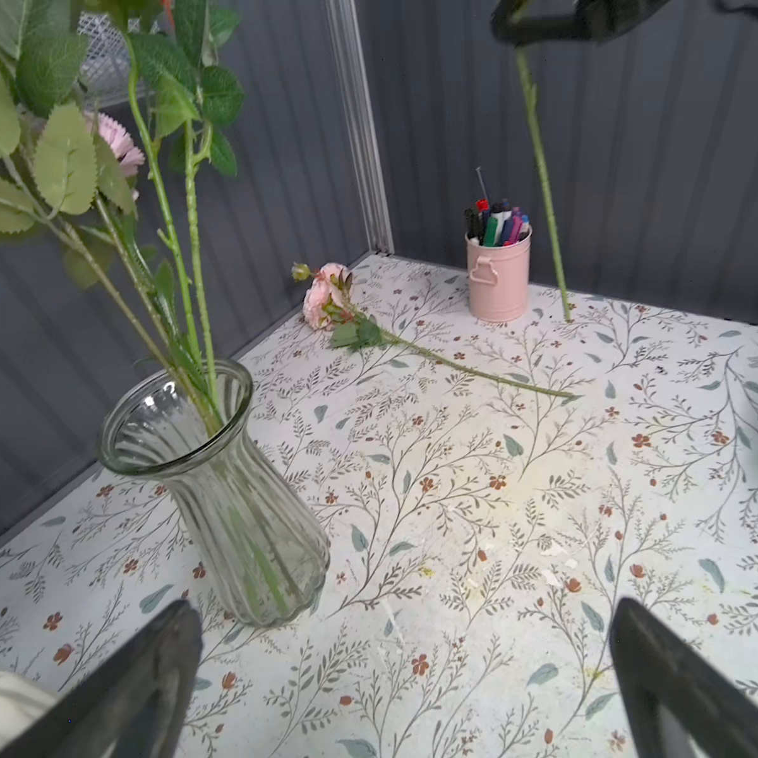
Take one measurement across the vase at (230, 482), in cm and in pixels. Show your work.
Physical span ≈ 21.9 cm
Edge pixels: (144, 380), (320, 589)
Span in the image = √((320 − 144)² + (589 − 380)²) = 273 px
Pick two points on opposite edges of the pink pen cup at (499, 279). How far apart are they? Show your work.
Physical span ≈ 10.8 cm
Edge pixels: (498, 247), (501, 321)
Span in the image = √((501 − 498)² + (321 − 247)²) = 74 px
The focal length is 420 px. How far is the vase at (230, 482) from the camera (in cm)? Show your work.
Distance from the camera = focal length × physical span ÷ span in the image = 420 × 21.9 ÷ 273 = 33.7 cm
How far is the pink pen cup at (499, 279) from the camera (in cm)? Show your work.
Distance from the camera = focal length × physical span ÷ span in the image = 420 × 10.8 ÷ 74 = 61.3 cm
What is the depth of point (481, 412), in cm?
52.7
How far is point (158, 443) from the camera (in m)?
0.291
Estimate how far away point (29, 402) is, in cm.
50.3
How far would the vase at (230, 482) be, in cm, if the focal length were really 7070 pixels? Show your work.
Distance from the camera = focal length × physical span ÷ span in the image = 7070 × 21.9 ÷ 273 = 567.2 cm
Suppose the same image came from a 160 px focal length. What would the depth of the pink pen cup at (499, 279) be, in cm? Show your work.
Distance from the camera = focal length × physical span ÷ span in the image = 160 × 10.8 ÷ 74 = 23.4 cm
